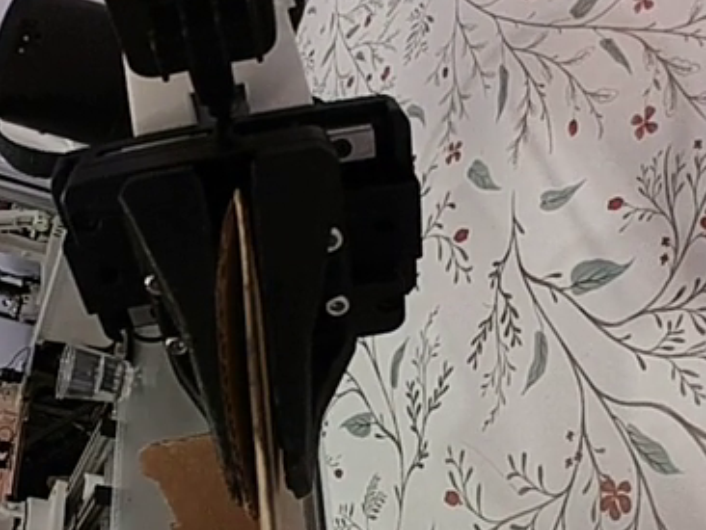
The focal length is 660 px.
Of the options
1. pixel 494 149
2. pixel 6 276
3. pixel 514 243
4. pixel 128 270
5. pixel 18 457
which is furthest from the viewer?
pixel 6 276

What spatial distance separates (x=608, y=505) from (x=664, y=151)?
0.444 feet

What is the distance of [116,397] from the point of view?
0.89 m

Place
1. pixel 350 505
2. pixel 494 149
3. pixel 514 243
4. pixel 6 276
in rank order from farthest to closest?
pixel 6 276
pixel 350 505
pixel 494 149
pixel 514 243

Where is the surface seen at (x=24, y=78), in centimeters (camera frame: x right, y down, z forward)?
(-11.3, -6.7, 20.4)

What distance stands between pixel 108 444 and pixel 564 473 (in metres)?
0.84

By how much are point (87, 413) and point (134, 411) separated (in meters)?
3.17

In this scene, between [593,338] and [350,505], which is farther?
[350,505]

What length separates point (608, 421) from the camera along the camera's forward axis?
23.0 centimetres

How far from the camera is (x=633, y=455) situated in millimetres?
215

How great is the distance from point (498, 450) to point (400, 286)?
0.12 meters

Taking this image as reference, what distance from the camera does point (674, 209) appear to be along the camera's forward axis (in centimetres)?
23.0

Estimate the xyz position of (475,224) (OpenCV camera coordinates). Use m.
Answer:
(0.063, -0.021, 0.333)

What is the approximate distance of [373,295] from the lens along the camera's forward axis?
0.630 ft

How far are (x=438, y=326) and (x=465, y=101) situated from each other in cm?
13.1

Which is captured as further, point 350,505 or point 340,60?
point 340,60

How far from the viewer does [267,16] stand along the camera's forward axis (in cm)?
13.9

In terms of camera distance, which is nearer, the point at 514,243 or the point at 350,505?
the point at 514,243

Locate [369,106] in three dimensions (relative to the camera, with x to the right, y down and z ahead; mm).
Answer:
(5, -43, 178)

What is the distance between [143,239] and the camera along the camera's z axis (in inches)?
5.61

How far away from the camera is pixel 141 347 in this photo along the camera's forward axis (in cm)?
90.2

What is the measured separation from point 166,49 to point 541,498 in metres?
0.21

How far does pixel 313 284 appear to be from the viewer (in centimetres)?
13.7
